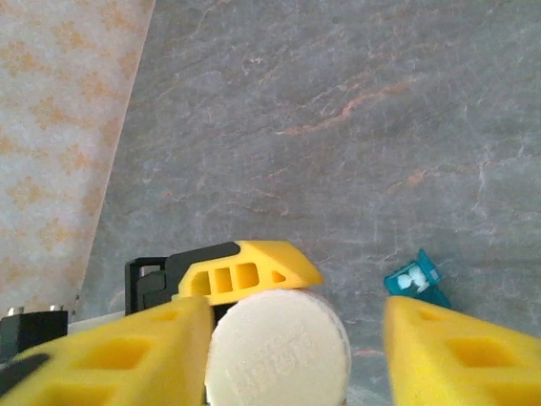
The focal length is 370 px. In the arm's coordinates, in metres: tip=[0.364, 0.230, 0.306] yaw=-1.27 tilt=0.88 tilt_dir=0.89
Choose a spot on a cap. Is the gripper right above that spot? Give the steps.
Cap: pixel (279, 349)
Going straight down, the gripper lands at: (337, 306)
Error right in the image ≈ -0.013 m
Error up in the image ≈ -0.012 m
Image right, in the arm's axes = (cos(yaw), sin(yaw)) = (cos(-1.27), sin(-1.27)) = (0.296, -0.955)
Image up, in the arm's axes = (-sin(yaw), cos(yaw)) = (0.955, 0.296)
Move = error right × image right + error up × image up = -0.013 × (0.296, -0.955) + (-0.012) × (0.955, 0.296) = (-0.015, 0.009) m
Goal = tip + move = (0.364, 0.230) + (-0.015, 0.009) = (0.349, 0.239) m
Distance to move = √((-0.015)² + 0.009²) = 0.017 m
Lined up (within 0.02 m)? 0.017 < 0.02, so yes
